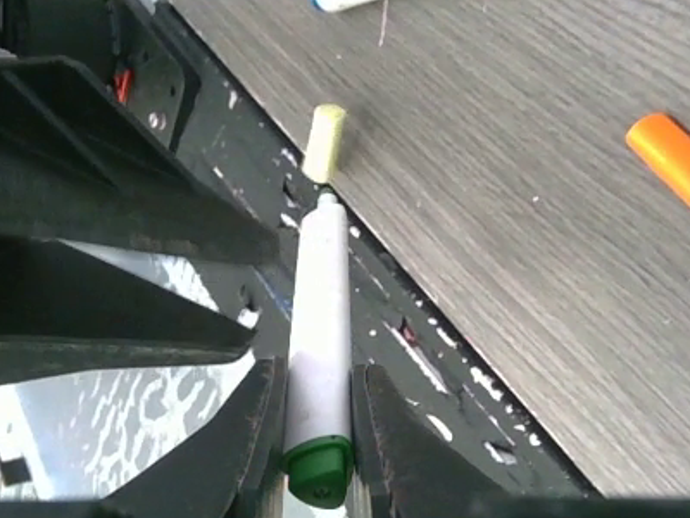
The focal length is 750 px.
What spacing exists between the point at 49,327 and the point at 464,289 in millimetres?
145

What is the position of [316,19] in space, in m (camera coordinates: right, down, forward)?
(-0.012, -0.101, 0.321)

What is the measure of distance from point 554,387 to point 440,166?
8.8cm

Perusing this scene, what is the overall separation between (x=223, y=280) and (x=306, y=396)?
268mm

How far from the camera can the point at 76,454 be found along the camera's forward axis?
1.987 feet

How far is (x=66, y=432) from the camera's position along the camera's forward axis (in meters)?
0.617

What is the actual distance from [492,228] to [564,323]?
0.136ft

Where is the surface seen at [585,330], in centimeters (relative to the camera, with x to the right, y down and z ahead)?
(7.4, 2.2, 22.9)

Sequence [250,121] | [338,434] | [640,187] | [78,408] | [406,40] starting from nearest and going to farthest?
1. [338,434]
2. [640,187]
3. [406,40]
4. [250,121]
5. [78,408]

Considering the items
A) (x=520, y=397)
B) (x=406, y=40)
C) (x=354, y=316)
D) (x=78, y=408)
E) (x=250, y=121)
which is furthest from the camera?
(x=78, y=408)

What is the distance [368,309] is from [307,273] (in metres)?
0.136

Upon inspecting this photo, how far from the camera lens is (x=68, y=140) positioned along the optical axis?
0.598 ft

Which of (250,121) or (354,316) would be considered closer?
(354,316)

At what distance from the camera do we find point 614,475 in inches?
8.82

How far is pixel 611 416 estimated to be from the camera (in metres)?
0.224

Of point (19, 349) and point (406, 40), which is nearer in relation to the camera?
point (19, 349)

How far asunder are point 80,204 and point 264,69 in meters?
0.204

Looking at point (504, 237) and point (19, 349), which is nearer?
point (19, 349)

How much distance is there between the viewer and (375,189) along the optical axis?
11.85 inches

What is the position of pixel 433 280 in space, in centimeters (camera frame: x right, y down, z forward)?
(3.3, 0.8, 27.9)

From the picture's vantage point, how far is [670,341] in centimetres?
20.8

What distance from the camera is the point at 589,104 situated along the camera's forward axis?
0.224 meters

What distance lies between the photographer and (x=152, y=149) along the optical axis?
0.652ft
